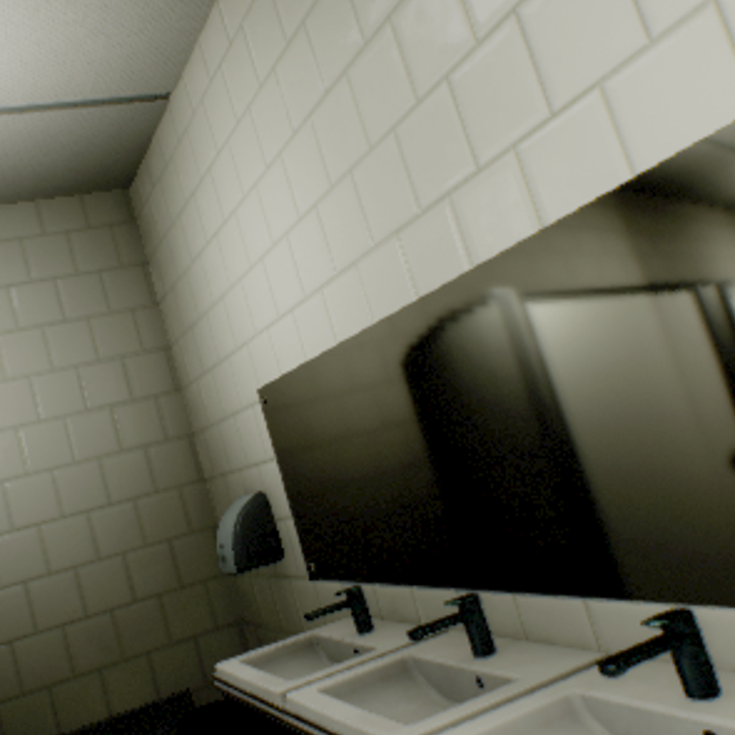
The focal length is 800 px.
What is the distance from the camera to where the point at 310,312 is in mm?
2794

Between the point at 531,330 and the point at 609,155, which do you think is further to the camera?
the point at 531,330

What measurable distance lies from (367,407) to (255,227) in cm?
90

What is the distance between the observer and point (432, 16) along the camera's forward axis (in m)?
1.96

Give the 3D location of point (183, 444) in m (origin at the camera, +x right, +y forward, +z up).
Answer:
(-1.01, 4.17, -0.41)

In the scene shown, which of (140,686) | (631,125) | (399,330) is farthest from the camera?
(140,686)

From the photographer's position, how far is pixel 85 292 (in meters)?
4.09

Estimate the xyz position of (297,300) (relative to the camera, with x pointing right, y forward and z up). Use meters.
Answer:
(-0.27, 2.85, 0.24)

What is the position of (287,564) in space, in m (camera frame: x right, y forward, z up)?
(-0.37, 3.44, -0.84)

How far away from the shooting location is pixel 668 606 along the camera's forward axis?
1761 mm

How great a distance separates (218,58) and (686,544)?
2.33 m

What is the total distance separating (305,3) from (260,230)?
2.80ft

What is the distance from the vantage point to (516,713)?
1.65 metres

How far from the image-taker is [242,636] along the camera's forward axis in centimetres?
410

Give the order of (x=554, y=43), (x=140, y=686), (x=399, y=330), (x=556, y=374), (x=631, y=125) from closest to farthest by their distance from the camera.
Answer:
(x=631, y=125), (x=554, y=43), (x=556, y=374), (x=399, y=330), (x=140, y=686)

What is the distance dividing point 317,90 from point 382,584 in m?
1.62

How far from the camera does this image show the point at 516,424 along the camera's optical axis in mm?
2023

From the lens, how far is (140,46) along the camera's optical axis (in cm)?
301

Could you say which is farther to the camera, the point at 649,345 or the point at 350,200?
the point at 350,200

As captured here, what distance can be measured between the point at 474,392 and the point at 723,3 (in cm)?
102

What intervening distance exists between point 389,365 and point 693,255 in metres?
1.04

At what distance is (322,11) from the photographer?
234 centimetres

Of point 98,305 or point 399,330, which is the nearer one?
point 399,330
